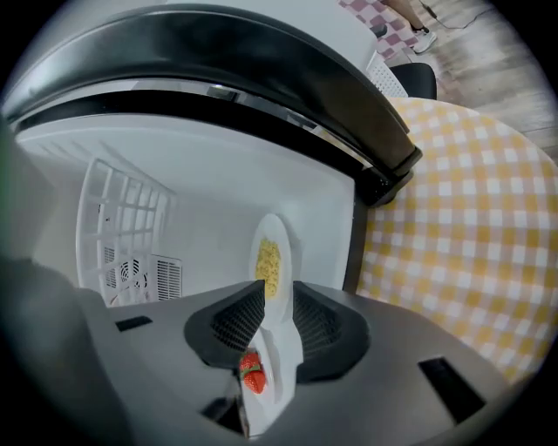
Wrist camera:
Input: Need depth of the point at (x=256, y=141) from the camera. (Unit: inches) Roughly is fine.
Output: 3 inches.
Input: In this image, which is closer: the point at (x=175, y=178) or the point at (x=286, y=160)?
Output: The point at (x=286, y=160).
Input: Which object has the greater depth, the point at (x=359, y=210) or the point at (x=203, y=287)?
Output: The point at (x=203, y=287).
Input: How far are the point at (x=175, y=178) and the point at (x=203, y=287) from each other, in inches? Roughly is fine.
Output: 9 inches.
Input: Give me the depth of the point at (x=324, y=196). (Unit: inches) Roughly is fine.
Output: 4 inches.
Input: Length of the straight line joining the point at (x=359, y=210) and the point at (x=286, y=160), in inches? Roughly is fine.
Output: 3 inches.
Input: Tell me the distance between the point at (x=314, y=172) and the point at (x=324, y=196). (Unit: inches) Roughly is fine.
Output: 1 inch.
